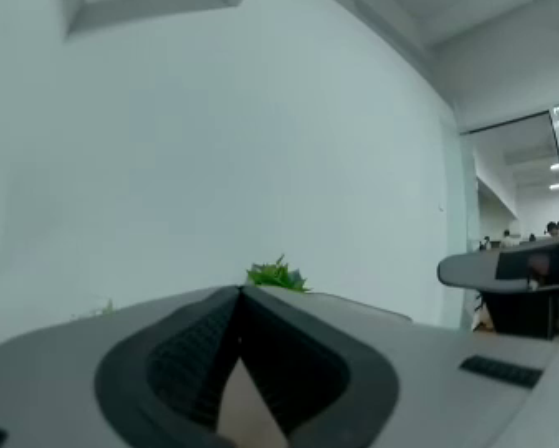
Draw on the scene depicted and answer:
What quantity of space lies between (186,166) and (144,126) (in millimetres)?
163

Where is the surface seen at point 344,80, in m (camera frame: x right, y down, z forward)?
(0.337, -0.673, 1.070)

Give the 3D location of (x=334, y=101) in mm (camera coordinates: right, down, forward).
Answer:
(261, -530, 1021)

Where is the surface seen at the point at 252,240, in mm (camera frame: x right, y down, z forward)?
(-85, 53, 794)

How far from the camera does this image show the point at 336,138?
1019 millimetres

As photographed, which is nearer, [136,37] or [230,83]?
[136,37]

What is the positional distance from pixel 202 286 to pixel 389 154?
1.122 metres

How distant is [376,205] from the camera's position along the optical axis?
1185mm

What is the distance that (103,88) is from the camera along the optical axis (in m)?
0.498

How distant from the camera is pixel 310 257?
36.99 inches

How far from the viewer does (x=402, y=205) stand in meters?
1.342

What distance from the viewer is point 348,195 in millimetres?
1062

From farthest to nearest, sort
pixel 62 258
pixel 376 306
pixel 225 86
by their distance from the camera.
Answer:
pixel 376 306 → pixel 225 86 → pixel 62 258

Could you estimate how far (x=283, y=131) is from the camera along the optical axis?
2.802 ft

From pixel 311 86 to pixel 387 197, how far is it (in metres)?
0.670

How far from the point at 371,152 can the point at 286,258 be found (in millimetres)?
684

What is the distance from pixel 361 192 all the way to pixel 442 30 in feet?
7.951

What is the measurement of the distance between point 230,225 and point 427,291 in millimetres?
1442

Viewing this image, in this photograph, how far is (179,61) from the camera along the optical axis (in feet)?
2.018

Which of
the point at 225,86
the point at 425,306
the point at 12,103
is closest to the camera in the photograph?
the point at 12,103

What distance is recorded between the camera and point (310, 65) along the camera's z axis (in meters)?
0.936

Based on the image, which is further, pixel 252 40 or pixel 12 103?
pixel 252 40

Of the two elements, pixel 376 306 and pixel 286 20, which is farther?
pixel 376 306
